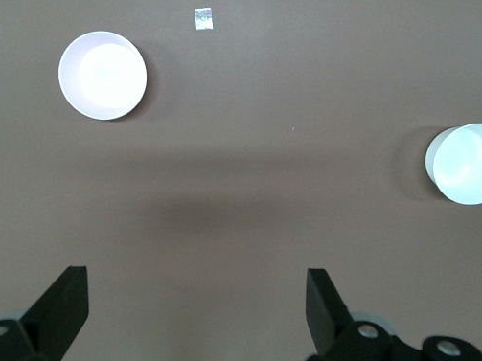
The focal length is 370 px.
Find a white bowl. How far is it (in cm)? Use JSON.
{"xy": [474, 163], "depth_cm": 56.1}
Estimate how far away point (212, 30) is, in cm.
53.8
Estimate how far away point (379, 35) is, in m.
0.54
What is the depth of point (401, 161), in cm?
56.9
